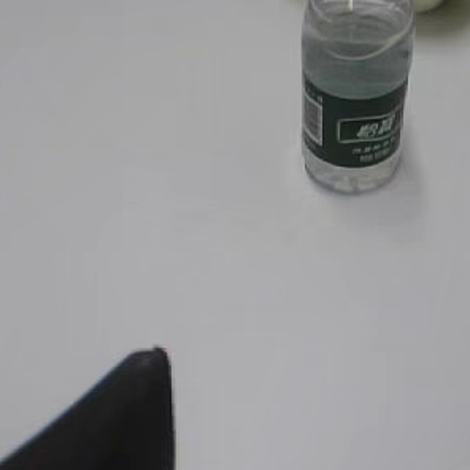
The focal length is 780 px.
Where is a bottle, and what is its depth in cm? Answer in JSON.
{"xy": [361, 15], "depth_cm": 37.5}
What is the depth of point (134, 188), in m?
0.46
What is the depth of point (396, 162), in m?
0.47
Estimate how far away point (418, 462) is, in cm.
35.7
